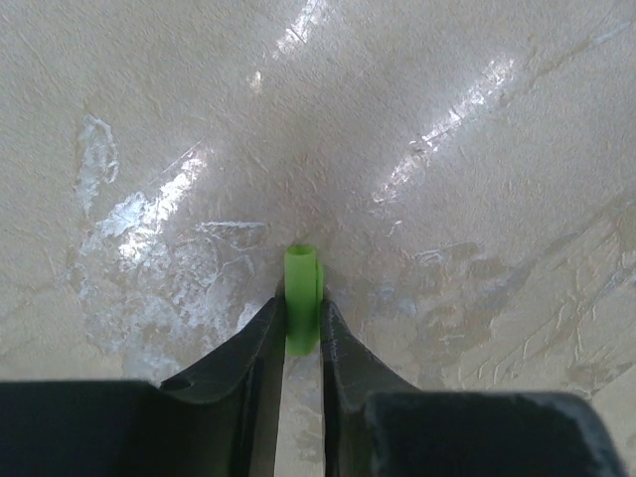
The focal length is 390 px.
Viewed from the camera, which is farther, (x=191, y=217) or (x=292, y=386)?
(x=292, y=386)

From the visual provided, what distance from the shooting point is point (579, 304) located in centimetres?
15.5

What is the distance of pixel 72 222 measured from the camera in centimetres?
13.5

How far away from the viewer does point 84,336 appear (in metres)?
0.15

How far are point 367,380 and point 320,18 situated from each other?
10.3cm

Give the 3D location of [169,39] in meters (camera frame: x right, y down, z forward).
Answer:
(-0.047, -0.061, 0.116)

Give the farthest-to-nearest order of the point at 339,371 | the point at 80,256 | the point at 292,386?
the point at 292,386 > the point at 80,256 > the point at 339,371

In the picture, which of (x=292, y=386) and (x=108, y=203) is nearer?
(x=108, y=203)

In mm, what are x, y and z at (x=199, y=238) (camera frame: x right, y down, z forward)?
(-45, -1, 139)

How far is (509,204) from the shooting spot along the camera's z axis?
13.8 centimetres

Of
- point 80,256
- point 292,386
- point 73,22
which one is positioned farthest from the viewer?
point 292,386

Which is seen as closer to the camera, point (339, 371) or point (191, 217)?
point (339, 371)

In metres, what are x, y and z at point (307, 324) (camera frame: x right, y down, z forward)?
(-0.006, 0.030, 0.142)

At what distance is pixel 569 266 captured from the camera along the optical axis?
0.15 meters

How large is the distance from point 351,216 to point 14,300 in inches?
5.16

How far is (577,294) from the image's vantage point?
0.15 m

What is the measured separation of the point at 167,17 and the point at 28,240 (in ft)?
0.30

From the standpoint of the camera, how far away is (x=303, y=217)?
0.451 feet

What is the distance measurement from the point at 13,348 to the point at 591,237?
229mm

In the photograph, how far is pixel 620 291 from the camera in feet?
0.50

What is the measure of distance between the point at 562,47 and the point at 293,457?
194 millimetres

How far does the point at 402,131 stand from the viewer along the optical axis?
128mm

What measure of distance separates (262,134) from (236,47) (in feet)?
0.09
